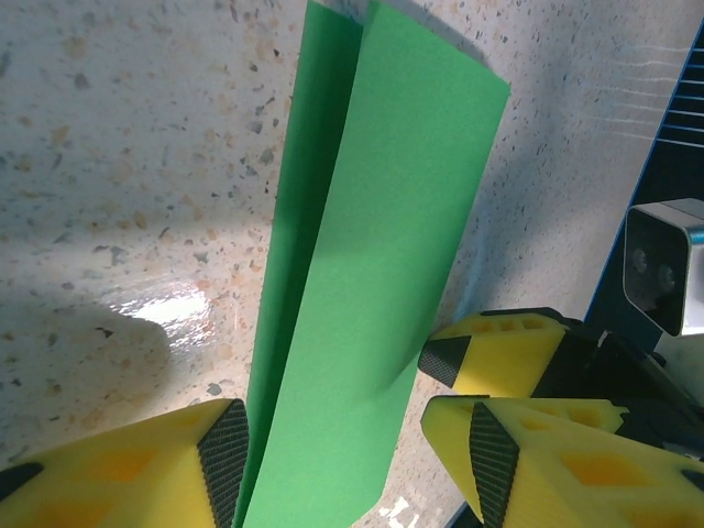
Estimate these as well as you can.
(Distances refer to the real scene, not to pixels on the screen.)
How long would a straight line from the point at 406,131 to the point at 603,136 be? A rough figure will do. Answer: 26 cm.
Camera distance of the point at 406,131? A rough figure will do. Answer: 12 cm.
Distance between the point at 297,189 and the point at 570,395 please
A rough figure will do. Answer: 17 cm.
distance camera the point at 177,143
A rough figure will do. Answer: 8 cm.
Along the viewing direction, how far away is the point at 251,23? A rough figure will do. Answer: 8 cm.
